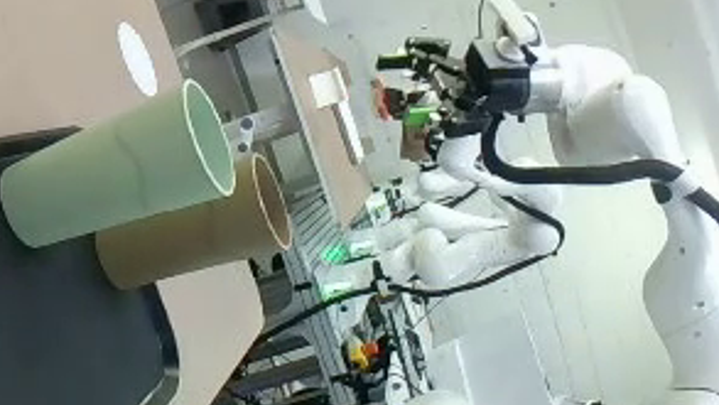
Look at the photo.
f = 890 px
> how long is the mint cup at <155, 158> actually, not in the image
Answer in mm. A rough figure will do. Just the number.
171
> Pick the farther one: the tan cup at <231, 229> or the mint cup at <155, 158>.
tan cup
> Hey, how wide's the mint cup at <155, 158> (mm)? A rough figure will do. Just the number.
73
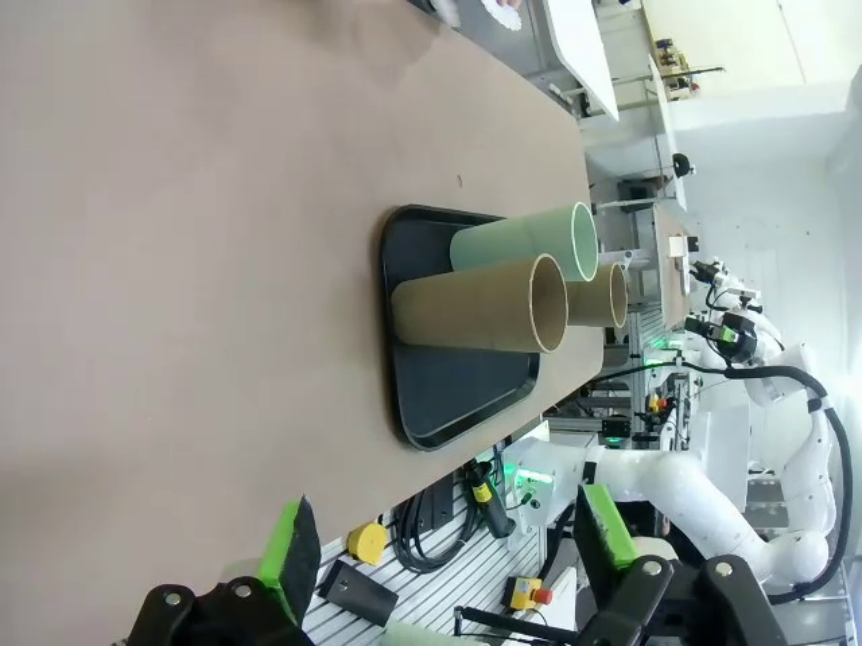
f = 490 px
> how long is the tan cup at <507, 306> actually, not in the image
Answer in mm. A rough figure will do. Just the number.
167
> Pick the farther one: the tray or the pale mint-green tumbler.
tray
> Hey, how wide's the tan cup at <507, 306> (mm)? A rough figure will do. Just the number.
70
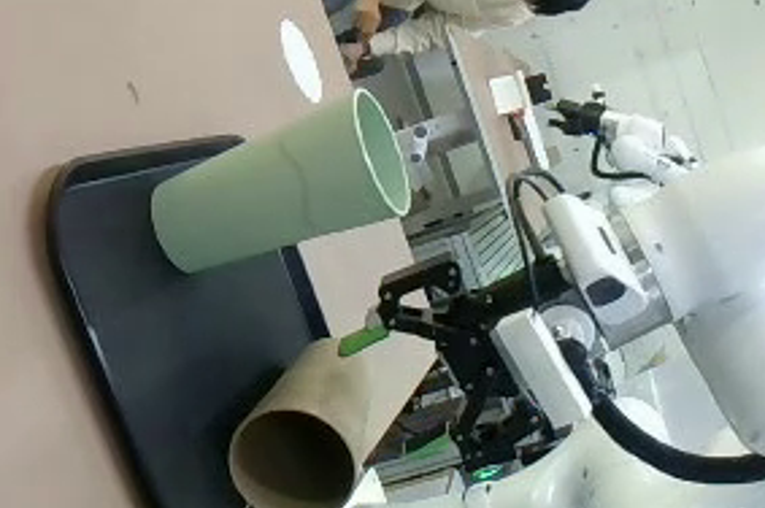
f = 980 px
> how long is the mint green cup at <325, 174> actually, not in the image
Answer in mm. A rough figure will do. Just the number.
175
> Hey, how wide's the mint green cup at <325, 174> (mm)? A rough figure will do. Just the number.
73
